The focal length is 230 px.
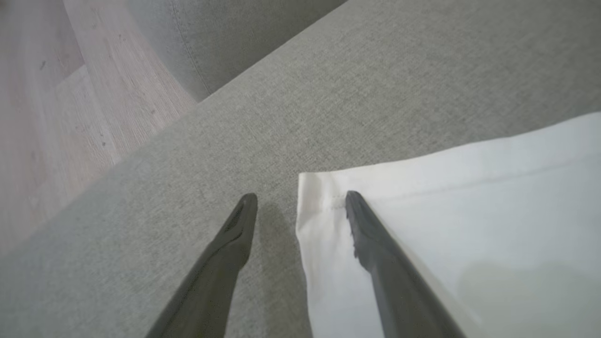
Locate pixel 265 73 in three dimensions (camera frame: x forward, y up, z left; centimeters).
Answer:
(13.8, 6.4, 2.1)

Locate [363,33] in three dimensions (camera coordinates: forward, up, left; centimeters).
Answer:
(12.9, 8.3, -3.6)

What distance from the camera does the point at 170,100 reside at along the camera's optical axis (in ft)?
1.980

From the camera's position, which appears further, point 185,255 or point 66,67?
point 66,67

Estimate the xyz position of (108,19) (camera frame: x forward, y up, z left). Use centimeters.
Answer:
(72.7, 53.6, 64.4)

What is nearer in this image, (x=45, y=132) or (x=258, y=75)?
(x=258, y=75)

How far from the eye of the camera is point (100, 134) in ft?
2.008

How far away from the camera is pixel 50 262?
4.98 inches

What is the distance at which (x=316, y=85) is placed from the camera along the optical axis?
0.122m

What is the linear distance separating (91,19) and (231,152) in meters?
1.072

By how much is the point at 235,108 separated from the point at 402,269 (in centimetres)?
11.6

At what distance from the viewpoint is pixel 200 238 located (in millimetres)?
109

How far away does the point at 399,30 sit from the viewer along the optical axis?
12.2 centimetres

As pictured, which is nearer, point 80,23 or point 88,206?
point 88,206

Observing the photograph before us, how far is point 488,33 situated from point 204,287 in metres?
0.165

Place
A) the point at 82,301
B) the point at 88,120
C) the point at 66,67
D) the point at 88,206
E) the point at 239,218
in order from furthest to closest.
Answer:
1. the point at 66,67
2. the point at 88,120
3. the point at 88,206
4. the point at 82,301
5. the point at 239,218

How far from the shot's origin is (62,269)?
123 millimetres

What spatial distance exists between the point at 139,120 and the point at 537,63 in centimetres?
74.5

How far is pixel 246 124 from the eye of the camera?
12.5cm

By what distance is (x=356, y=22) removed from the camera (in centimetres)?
13.5

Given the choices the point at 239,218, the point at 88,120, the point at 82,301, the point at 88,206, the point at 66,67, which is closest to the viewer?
the point at 239,218

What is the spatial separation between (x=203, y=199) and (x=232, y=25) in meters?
0.240

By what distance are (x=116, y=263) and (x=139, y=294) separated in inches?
0.90
